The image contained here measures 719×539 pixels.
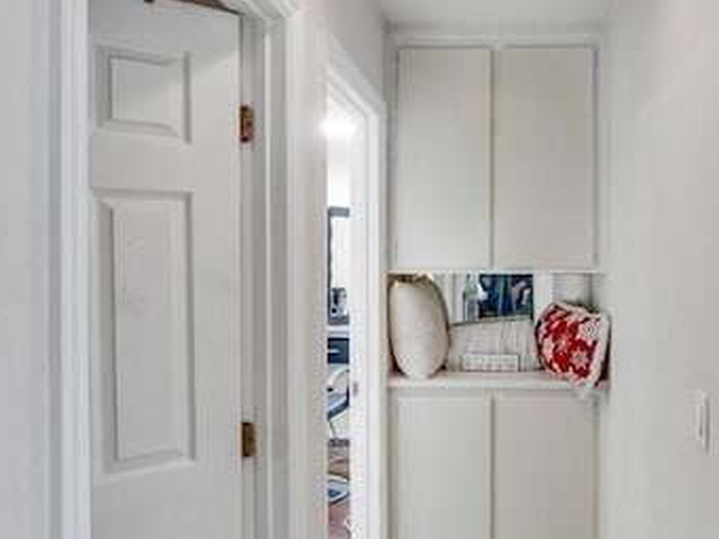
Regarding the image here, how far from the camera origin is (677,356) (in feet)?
4.95

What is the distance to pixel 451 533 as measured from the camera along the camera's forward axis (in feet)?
9.17

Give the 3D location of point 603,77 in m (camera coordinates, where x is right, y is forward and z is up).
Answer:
(1.06, 2.65, 0.83)

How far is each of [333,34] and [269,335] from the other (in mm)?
958

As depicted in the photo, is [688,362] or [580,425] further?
[580,425]

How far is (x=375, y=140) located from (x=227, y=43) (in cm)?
129

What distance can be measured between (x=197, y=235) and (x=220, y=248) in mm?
59

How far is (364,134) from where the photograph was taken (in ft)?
9.09

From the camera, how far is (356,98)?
244 cm

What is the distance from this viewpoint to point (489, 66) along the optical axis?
2775mm

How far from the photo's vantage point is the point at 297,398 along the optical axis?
1.59 metres

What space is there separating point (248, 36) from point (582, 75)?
172cm

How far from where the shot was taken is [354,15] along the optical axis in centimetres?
225

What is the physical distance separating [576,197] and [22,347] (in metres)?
2.38

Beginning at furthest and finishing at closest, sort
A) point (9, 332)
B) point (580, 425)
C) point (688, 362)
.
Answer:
point (580, 425) → point (688, 362) → point (9, 332)

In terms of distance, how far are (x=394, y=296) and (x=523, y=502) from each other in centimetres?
106

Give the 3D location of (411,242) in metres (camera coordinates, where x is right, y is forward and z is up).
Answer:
(0.24, 2.86, 0.12)

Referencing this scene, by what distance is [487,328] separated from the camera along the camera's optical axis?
2.95 m

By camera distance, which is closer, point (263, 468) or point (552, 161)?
point (263, 468)

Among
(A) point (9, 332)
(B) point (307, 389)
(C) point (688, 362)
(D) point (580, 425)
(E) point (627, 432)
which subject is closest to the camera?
(A) point (9, 332)

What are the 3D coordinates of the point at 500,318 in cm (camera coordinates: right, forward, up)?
(66, 295, -23)

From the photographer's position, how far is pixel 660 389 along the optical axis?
1688mm

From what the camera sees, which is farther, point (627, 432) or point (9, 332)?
point (627, 432)
